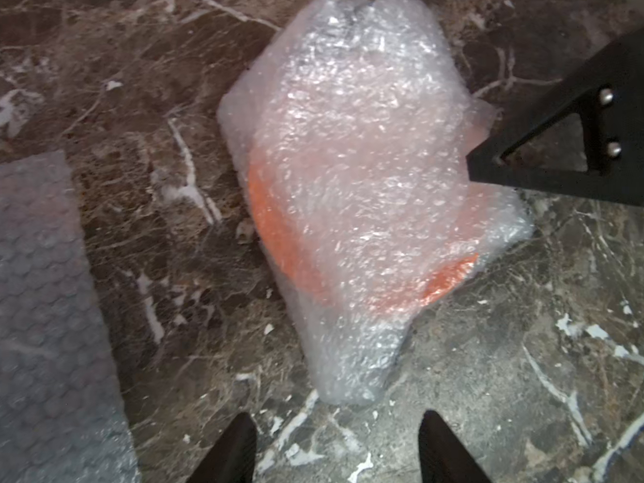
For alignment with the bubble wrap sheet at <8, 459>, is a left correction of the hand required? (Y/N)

Y.

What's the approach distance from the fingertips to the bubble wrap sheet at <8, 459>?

0.044 m.

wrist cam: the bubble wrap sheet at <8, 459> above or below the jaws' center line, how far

Down by 0.087 m.

